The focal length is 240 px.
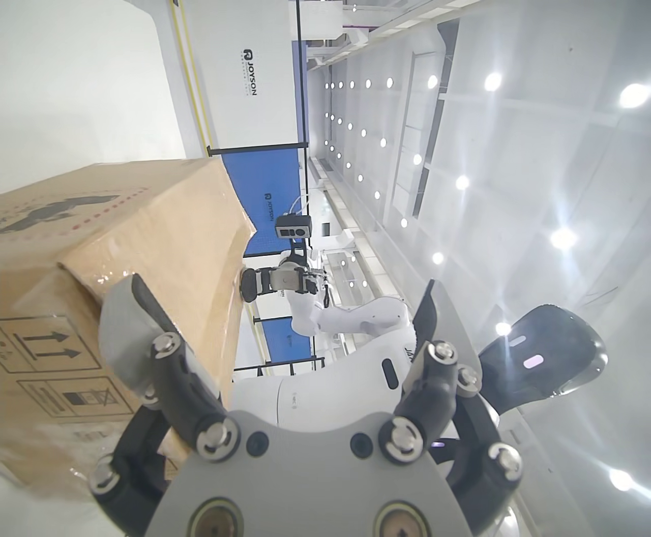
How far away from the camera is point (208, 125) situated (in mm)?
2592

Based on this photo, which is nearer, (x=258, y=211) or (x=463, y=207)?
(x=258, y=211)

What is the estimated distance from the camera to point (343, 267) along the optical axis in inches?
278.32

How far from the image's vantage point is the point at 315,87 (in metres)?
6.97

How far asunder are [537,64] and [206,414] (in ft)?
18.67

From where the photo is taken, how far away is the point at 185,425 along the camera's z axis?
2.61 inches

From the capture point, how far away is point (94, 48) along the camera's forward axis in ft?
0.96

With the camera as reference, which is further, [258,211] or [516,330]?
[258,211]

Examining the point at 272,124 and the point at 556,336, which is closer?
the point at 556,336

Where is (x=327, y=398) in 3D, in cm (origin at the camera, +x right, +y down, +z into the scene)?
(3.7, 27.9, 53.5)

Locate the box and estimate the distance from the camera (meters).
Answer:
[127, 229], 0.130 meters

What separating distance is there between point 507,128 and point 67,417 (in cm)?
562.3

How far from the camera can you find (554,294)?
354.8 cm

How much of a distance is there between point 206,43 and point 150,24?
2.48 m

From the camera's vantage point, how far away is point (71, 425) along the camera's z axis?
0.12 meters

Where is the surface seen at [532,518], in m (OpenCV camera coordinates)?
(3.552, 3.942, 3.317)

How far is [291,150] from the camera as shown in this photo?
2817mm

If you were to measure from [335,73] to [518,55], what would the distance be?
4908 millimetres
